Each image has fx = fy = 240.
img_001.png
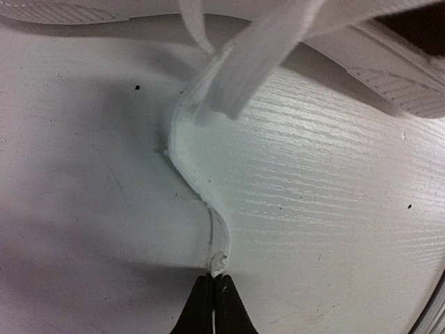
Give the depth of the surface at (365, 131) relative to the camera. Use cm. 8.7 centimetres.
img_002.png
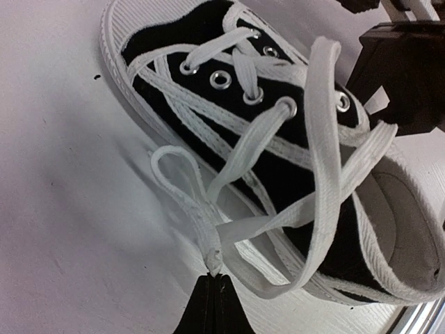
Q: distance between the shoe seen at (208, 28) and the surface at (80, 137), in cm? 9.7 centimetres.
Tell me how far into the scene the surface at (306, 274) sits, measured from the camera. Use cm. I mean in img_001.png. 9.6 centimetres.
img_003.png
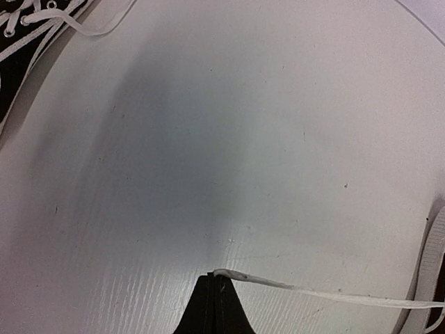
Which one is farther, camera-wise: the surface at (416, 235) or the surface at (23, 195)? The surface at (416, 235).
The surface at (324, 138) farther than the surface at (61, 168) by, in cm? 3.8 centimetres.
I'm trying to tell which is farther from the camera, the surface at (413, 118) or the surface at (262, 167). The surface at (413, 118).
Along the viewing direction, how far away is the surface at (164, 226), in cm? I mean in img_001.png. 9.0 centimetres.
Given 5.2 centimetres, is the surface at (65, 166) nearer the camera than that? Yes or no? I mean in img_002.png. No.
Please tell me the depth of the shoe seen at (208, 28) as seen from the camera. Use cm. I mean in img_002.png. 10.9 centimetres.
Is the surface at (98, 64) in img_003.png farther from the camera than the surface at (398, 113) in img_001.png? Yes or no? Yes.
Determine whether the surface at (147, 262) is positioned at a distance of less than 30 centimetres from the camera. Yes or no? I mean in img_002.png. Yes.
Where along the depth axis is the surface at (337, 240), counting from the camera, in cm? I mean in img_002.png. 7.4 centimetres.
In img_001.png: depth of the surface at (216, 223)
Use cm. 9.0 centimetres.
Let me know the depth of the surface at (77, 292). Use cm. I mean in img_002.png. 11.3 centimetres.
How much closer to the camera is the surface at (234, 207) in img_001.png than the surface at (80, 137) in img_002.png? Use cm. 3.7 centimetres.
